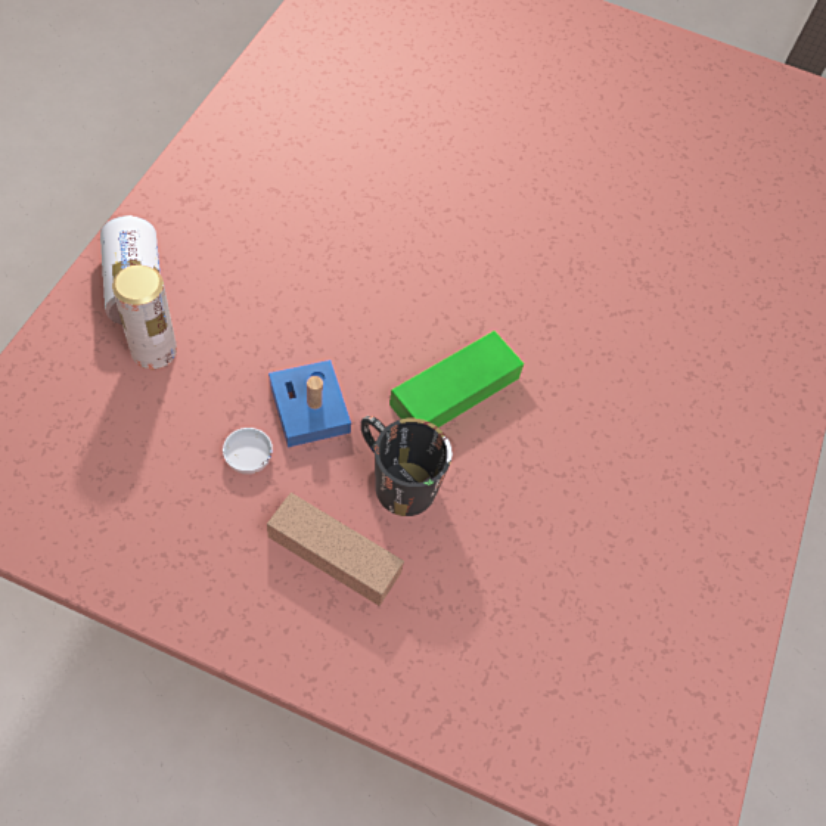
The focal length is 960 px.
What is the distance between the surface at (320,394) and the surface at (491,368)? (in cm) 21 centimeters
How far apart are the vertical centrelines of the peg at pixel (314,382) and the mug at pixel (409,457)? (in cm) 14 centimeters
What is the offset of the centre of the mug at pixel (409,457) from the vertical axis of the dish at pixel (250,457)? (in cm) 18 centimeters
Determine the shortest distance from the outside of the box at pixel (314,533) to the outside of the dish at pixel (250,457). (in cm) 5 centimeters
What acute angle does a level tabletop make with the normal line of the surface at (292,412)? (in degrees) 90°
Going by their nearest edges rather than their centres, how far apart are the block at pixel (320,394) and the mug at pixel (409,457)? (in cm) 2 centimeters
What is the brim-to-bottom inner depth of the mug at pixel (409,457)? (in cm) 8 centimeters
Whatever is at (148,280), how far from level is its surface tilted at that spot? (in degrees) 0°
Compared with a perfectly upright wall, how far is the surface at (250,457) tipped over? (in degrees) 90°
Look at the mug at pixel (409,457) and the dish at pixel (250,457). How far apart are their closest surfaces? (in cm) 10 centimeters
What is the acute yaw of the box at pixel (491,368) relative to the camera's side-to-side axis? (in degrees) 36°
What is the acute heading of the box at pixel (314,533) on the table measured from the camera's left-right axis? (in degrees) 31°
